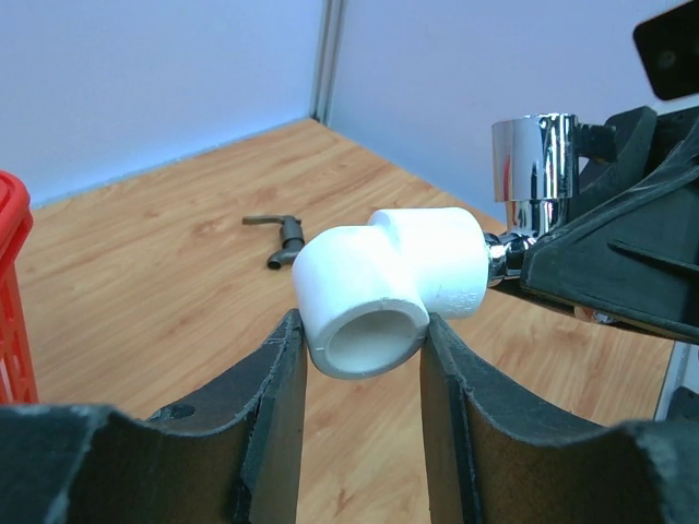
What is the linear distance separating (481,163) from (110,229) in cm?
57.6

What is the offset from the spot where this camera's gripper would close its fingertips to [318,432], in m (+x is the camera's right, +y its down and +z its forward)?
(-0.033, 0.136, 0.278)

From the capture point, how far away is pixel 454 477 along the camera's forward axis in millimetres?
88

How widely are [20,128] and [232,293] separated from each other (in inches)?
12.34

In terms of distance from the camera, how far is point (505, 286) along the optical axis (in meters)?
0.168

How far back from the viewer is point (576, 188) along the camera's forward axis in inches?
6.32

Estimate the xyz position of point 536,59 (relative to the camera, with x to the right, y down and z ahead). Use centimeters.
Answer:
(27.5, -29.7, 67.9)

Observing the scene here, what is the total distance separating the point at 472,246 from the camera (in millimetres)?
139

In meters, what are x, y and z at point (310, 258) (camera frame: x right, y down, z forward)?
(-0.010, -0.001, 0.130)

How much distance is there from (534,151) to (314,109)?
85.5 centimetres

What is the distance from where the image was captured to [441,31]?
2.457 ft

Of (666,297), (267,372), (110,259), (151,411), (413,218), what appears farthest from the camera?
(110,259)

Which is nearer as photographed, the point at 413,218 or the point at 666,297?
the point at 413,218

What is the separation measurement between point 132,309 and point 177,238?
0.404 feet

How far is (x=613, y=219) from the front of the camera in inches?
6.21

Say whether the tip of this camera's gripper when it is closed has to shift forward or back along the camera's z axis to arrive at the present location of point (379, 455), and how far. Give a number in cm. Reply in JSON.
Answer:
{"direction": "forward", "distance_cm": 27.0}

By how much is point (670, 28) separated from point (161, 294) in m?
0.490

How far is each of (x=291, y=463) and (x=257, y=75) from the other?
0.793 metres

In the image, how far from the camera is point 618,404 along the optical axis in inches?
20.01

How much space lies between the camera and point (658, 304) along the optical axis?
165 millimetres

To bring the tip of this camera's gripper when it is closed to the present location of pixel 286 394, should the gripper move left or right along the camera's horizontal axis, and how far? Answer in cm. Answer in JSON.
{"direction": "left", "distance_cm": 1.8}

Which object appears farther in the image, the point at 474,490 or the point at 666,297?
the point at 666,297

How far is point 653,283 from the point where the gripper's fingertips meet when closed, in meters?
0.106

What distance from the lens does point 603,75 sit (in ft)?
2.080

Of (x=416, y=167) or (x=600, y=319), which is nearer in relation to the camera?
(x=600, y=319)

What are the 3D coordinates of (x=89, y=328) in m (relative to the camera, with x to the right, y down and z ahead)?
(-0.255, 0.065, 0.472)

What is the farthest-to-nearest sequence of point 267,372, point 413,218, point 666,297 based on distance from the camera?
1. point 666,297
2. point 413,218
3. point 267,372
